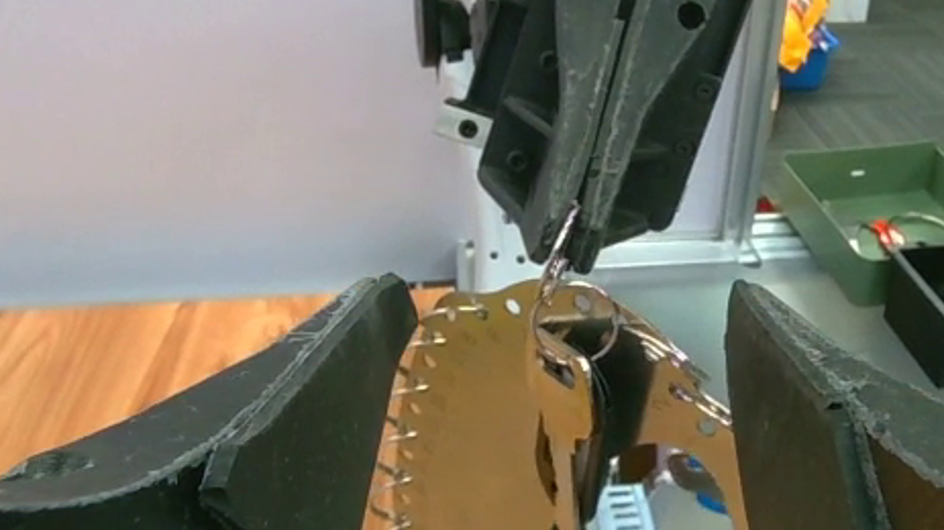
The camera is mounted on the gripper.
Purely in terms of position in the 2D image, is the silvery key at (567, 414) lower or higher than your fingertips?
lower

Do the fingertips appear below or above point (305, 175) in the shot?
below

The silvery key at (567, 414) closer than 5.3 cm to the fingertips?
yes

